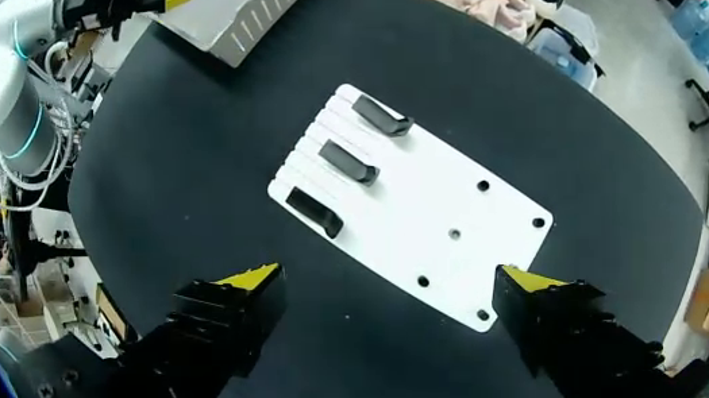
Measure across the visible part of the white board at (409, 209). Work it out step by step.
Actual size ≈ 15.9 cm
Edge pixels: (371, 269), (450, 147)
Size in pixels = sqrt((450 - 371)^2 + (269 - 147)^2) = 145 px
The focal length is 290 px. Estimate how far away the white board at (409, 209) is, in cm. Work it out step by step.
Distance = focal length * actual size / size in pixels = 290 * 15.9 / 145 = 31.8 cm
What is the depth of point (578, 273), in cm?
28.6
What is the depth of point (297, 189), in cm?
28.3
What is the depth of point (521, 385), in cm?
25.8
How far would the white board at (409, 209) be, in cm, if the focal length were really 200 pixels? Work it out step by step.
Distance = focal length * actual size / size in pixels = 200 * 15.9 / 145 = 21.9 cm
